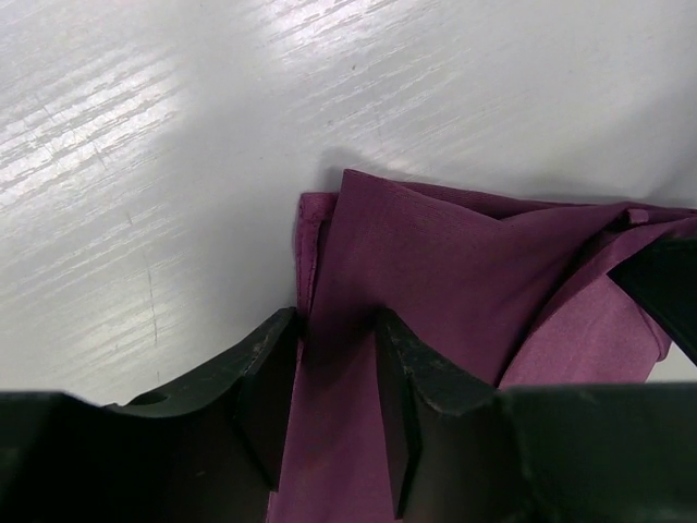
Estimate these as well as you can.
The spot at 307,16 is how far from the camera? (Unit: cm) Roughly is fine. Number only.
11
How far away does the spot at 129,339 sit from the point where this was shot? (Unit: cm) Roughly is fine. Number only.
14
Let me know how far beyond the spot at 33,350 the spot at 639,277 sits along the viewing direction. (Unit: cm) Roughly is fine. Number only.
3
